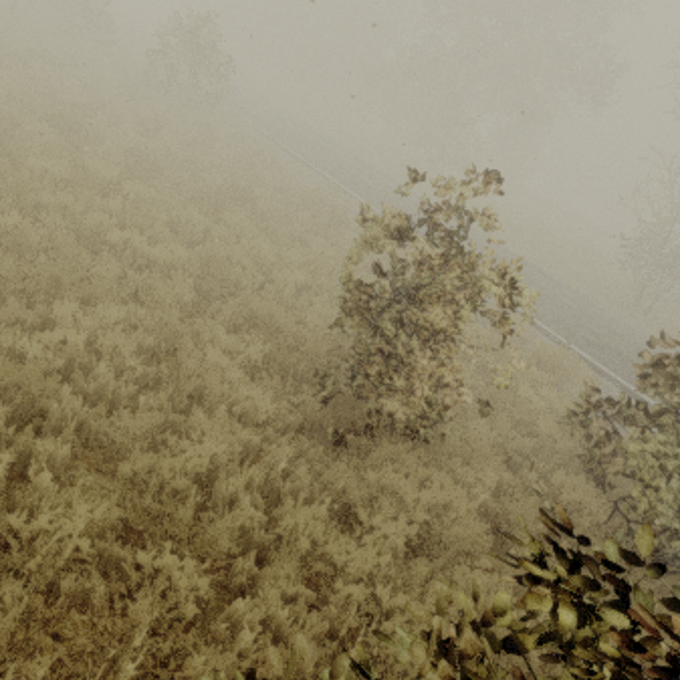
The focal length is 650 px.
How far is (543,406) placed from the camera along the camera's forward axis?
10.5m

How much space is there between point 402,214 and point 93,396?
3.39 metres

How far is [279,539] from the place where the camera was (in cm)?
553

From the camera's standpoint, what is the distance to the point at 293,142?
79.5 feet

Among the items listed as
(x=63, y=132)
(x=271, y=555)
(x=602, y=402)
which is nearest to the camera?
(x=271, y=555)

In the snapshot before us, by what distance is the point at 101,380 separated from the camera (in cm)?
597

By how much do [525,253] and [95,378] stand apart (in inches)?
846

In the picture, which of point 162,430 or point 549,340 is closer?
point 162,430

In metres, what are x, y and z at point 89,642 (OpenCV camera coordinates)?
(-1.58, 1.87, 4.20)

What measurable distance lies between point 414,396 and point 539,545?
3.66 meters

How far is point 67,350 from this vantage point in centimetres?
615

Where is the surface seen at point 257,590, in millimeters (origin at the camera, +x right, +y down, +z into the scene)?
(-631, 1812, 4996)

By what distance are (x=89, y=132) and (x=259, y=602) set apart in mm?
11150

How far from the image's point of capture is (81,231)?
8660mm

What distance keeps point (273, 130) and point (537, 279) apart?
1178cm

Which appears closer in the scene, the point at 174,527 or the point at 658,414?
the point at 174,527

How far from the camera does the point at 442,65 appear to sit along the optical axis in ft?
104

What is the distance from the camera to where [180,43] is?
2100cm

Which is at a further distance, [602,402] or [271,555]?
[602,402]

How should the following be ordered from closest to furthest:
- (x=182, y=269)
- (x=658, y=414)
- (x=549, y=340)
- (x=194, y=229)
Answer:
(x=658, y=414), (x=182, y=269), (x=194, y=229), (x=549, y=340)

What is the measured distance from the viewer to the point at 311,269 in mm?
11643

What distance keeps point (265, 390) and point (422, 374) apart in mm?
1729
